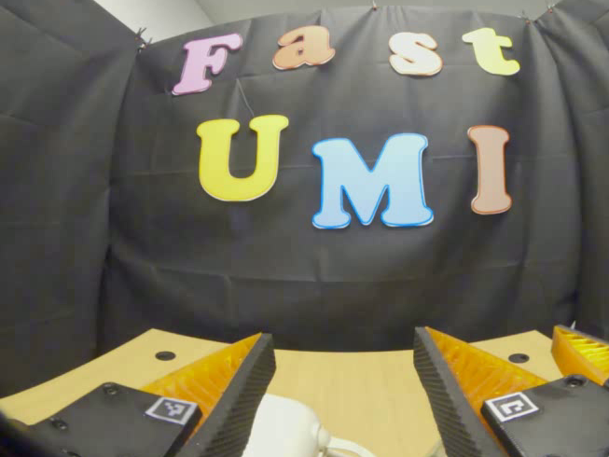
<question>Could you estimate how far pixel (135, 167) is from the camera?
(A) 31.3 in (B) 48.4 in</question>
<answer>B</answer>
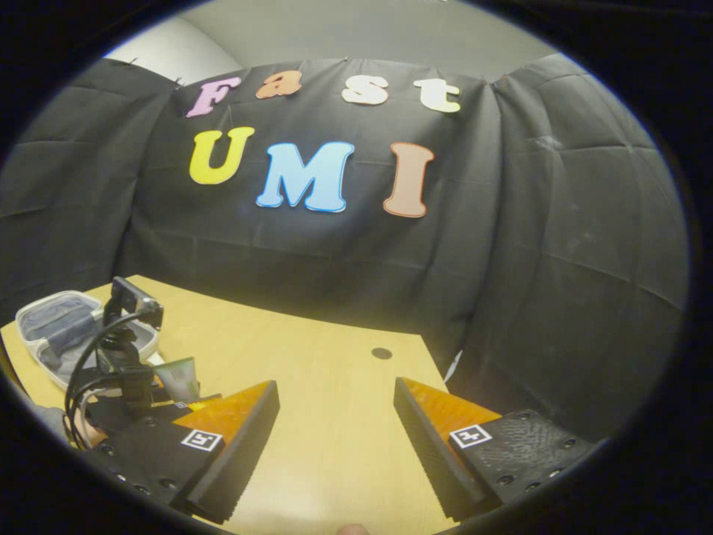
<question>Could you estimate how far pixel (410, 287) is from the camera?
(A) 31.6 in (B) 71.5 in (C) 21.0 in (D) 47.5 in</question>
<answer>A</answer>
